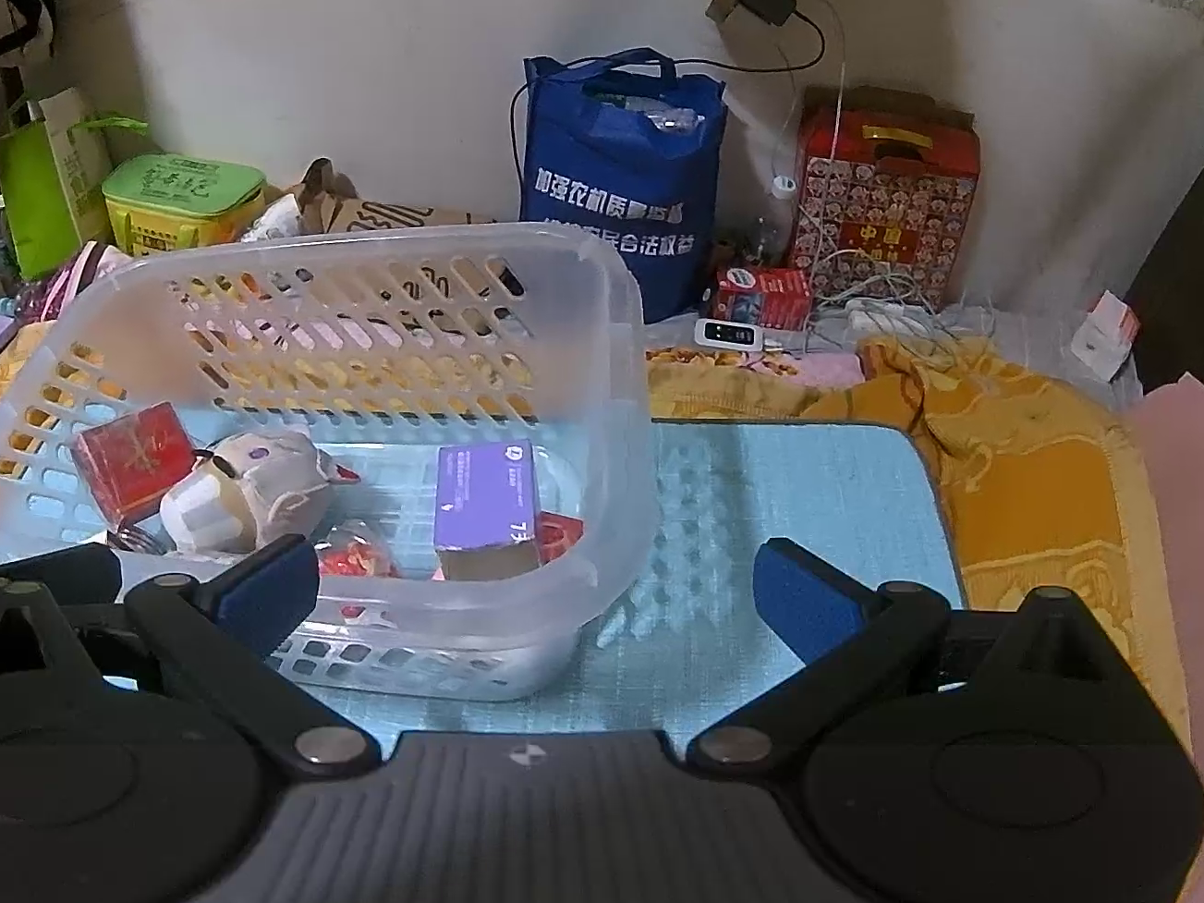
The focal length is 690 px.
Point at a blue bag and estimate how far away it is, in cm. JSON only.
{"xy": [620, 176], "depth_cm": 79.9}
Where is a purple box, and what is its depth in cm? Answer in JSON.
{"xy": [487, 506], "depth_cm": 25.8}
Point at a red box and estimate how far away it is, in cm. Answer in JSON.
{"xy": [893, 193], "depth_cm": 83.6}
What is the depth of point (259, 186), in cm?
101.8
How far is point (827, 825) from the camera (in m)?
0.042
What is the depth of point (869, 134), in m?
0.799
